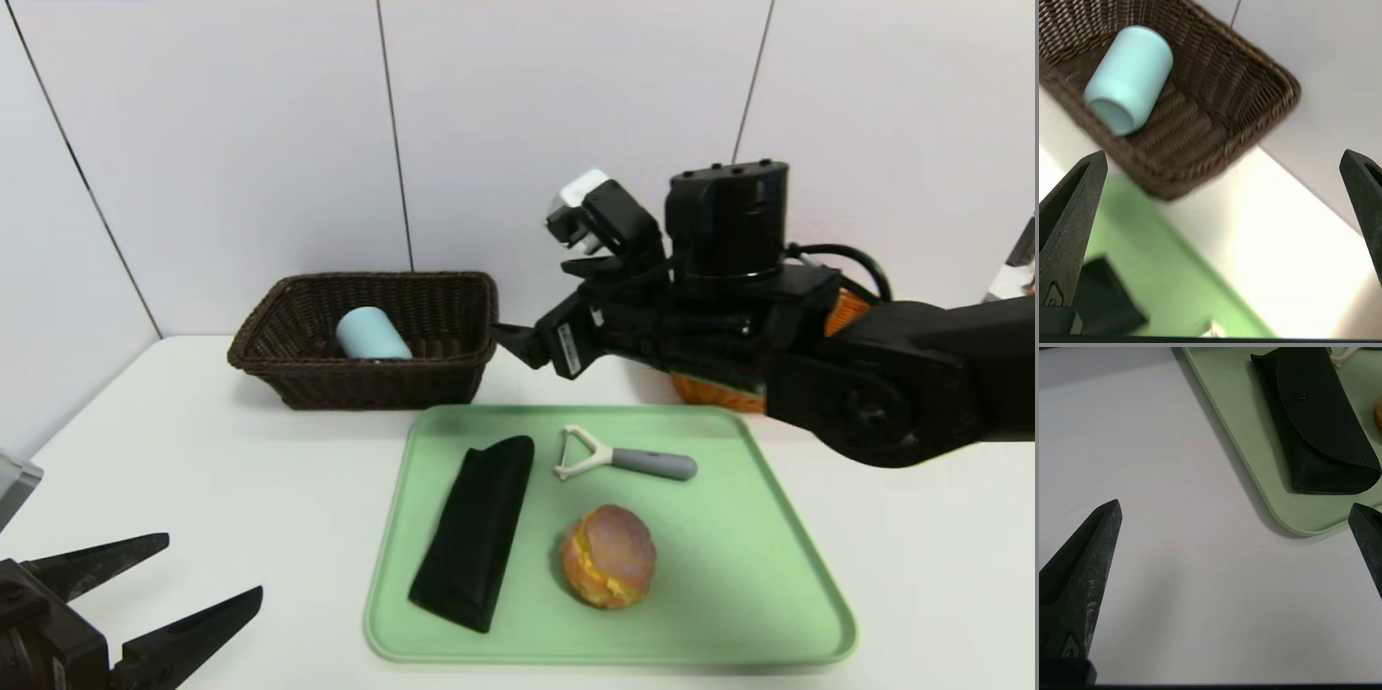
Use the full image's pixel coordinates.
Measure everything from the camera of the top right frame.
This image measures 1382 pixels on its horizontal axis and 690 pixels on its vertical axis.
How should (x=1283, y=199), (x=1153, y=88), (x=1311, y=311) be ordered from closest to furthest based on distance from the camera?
(x=1311, y=311)
(x=1153, y=88)
(x=1283, y=199)

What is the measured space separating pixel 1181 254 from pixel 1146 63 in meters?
0.195

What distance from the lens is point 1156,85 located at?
0.326 m

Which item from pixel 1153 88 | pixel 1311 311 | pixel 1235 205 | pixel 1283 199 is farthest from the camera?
pixel 1283 199

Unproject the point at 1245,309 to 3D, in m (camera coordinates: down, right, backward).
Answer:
(0.122, 0.031, -0.273)

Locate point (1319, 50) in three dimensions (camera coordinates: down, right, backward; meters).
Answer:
(-0.111, 0.100, -0.288)

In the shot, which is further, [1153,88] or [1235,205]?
[1235,205]

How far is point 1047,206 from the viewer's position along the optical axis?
0.085m

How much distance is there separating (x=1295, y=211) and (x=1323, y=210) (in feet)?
0.122

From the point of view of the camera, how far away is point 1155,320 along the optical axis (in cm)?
25.3

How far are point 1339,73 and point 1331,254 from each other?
18.7cm

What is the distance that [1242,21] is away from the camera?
32.6 cm

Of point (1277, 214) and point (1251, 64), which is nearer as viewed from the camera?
point (1251, 64)

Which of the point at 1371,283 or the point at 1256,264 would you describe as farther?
the point at 1371,283

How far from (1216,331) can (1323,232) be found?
0.169m

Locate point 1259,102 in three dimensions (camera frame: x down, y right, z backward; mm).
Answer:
(-75, 53, -341)

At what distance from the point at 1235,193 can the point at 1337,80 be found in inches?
6.04

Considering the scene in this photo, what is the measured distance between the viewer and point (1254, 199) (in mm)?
354

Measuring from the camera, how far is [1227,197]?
1.134ft

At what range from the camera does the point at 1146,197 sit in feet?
1.011

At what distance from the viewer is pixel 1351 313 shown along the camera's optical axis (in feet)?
1.000

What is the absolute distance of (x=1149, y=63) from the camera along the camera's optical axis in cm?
31.7

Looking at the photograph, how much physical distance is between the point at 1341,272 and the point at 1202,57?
28.3 centimetres
